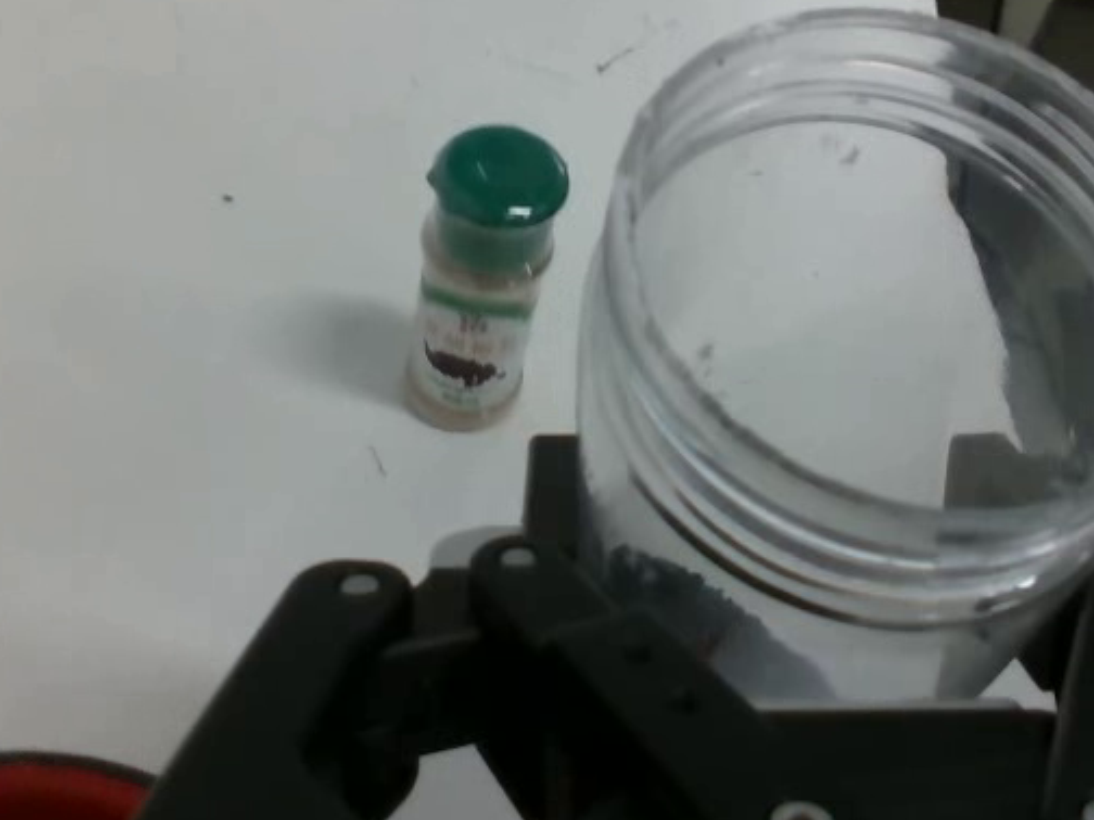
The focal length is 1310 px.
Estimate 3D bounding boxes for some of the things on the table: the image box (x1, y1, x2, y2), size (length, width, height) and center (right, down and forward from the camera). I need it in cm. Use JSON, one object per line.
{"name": "green-capped spice bottle", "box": [408, 126, 569, 430], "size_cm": [3.6, 3.5, 10.3], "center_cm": [-1.9, -3.3, 38.8]}

